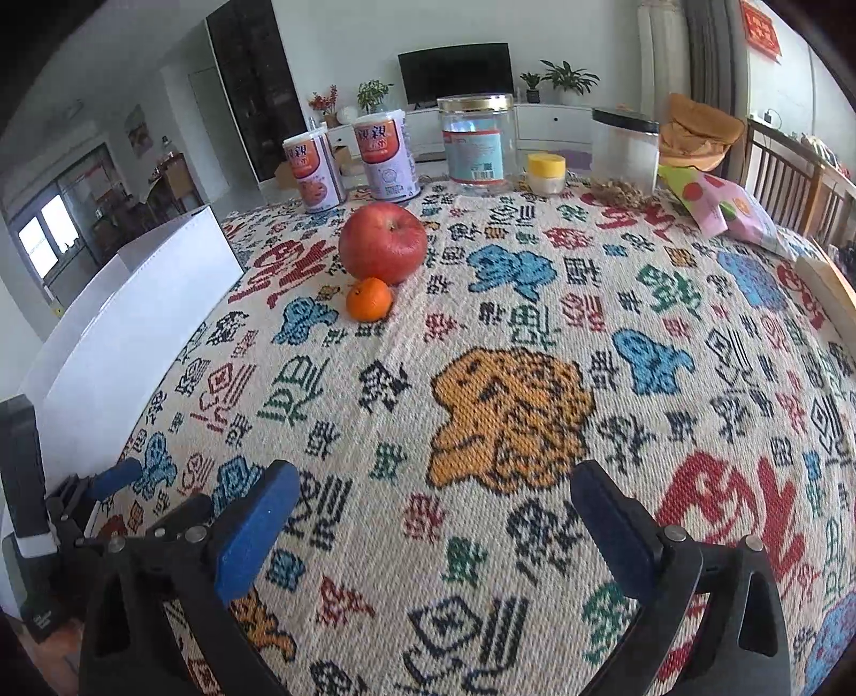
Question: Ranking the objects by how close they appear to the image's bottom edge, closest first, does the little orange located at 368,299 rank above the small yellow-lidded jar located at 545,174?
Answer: yes

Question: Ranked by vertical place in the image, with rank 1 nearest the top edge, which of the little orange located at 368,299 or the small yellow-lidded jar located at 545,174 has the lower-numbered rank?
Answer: the small yellow-lidded jar

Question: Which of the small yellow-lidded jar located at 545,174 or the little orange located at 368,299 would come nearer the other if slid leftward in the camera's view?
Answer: the small yellow-lidded jar

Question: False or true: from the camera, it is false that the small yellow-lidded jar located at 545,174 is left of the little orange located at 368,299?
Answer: true

